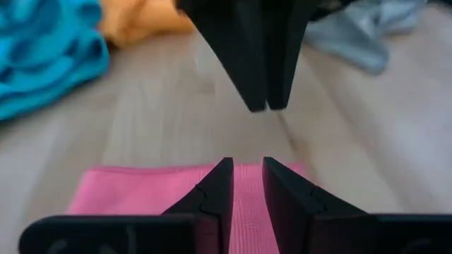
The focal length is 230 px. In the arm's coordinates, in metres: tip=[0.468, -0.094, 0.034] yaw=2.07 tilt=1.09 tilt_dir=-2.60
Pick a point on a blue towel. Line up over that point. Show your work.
Blue towel: pixel (54, 53)
Going straight down, the gripper lands at: (250, 205)
Gap right in the picture ≈ -0.203 m
Gap up in the picture ≈ 0.167 m
Picture right, in the arm's axes = (cos(yaw), sin(yaw)) = (cos(2.07), sin(2.07)) = (-0.479, 0.878)
Picture up, in the arm's axes = (-sin(yaw), cos(yaw)) = (-0.878, -0.479)
Move = gap right × picture right + gap up × picture up = -0.203 × (-0.479, 0.878) + 0.167 × (-0.878, -0.479) = (-0.049, -0.258) m
Target = tip + move = (0.468, -0.094) + (-0.049, -0.258) = (0.419, -0.352) m
Distance to move = √((-0.049)² + (-0.258)²) = 0.263 m
Lined up to begin with (within 0.02 m)? 0.263 ≥ 0.02, so no
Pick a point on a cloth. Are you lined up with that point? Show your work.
Cloth: pixel (120, 190)
Going straight down, the gripper lands at: (250, 205)
Gap right in the picture ≈ -0.087 m
Gap up in the picture ≈ 0.013 m
Picture right, in the arm's axes = (cos(yaw), sin(yaw)) = (cos(2.07), sin(2.07)) = (-0.479, 0.878)
Picture up, in the arm's axes = (-sin(yaw), cos(yaw)) = (-0.878, -0.479)
Move = gap right × picture right + gap up × picture up = -0.087 × (-0.479, 0.878) + 0.013 × (-0.878, -0.479) = (0.030, -0.083) m
Target = tip + move = (0.468, -0.094) + (0.030, -0.083) = (0.498, -0.177) m
Distance to move = √(0.030² + (-0.083)²) = 0.088 m
Lined up (within 0.02 m)? 0.088 ≥ 0.02, so no
